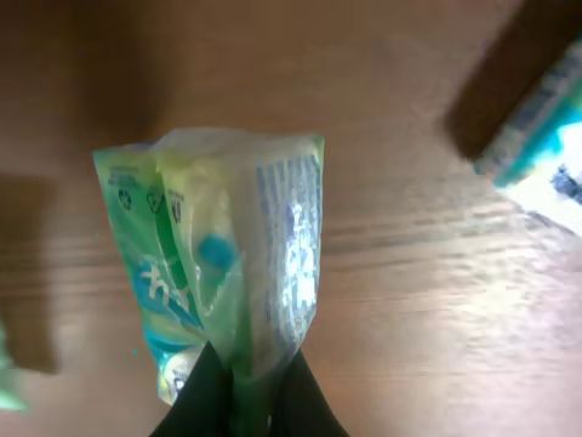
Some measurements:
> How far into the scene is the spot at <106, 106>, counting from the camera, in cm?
15.6
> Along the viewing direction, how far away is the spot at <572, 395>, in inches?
8.6
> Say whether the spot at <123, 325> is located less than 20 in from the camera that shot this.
Yes
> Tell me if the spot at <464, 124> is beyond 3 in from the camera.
Yes
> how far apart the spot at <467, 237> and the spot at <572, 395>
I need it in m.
0.116
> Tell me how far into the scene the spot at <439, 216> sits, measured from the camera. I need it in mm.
174
